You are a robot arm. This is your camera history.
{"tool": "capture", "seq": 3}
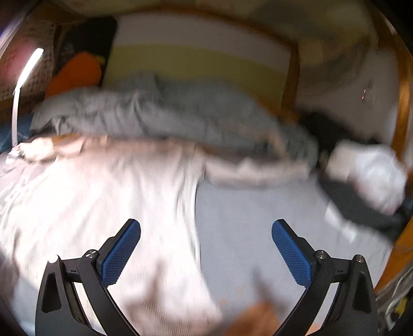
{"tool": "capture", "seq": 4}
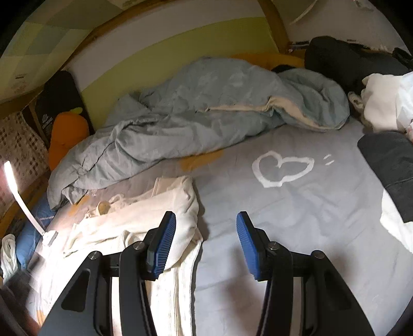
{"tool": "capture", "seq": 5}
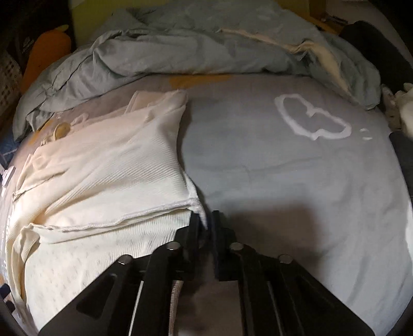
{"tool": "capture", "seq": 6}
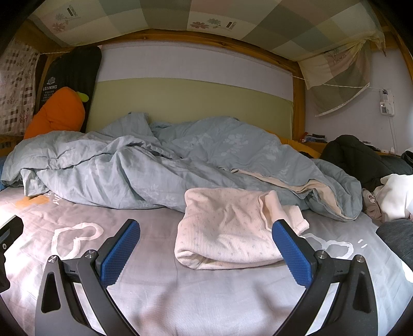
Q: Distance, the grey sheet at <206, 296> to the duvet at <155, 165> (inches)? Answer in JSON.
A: {"value_in": 12.6}
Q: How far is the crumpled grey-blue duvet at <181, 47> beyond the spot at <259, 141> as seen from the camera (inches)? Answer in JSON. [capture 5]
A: {"value_in": 3.3}
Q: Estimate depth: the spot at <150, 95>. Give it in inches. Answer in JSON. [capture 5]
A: {"value_in": 9.1}
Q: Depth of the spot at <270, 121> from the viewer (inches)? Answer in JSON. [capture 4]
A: {"value_in": 16.9}
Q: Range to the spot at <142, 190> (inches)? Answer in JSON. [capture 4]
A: {"value_in": 17.5}
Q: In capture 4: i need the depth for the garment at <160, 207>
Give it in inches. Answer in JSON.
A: {"value_in": 12.4}
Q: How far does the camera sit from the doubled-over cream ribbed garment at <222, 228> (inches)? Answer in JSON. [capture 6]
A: {"value_in": 9.9}
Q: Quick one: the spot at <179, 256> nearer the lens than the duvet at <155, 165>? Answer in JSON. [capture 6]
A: {"value": true}
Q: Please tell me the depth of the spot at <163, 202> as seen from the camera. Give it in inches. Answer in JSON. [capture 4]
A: {"value_in": 12.6}
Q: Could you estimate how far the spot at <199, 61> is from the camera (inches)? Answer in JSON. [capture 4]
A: {"value_in": 26.9}
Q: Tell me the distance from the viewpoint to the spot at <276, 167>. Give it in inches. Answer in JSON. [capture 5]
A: {"value_in": 5.8}
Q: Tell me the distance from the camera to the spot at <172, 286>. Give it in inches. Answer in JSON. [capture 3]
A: {"value_in": 5.5}
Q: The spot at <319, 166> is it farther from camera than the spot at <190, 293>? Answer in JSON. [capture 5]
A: {"value": true}
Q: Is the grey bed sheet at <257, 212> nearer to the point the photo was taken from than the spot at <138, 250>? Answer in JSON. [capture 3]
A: {"value": false}
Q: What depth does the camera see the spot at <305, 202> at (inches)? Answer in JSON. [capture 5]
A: {"value_in": 4.8}
